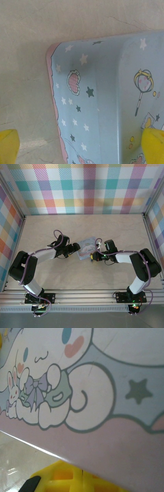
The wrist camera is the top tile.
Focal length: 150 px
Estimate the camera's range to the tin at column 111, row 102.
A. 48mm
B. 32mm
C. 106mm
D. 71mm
D. 71mm

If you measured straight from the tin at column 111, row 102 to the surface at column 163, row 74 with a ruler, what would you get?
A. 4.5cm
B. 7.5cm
A. 4.5cm

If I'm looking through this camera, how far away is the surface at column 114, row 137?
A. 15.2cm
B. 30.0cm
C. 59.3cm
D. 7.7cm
D. 7.7cm

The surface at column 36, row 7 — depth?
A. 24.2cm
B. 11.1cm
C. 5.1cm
B. 11.1cm

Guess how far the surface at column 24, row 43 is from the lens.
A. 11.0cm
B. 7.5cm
A. 11.0cm

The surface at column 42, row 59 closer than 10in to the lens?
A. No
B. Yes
B. Yes

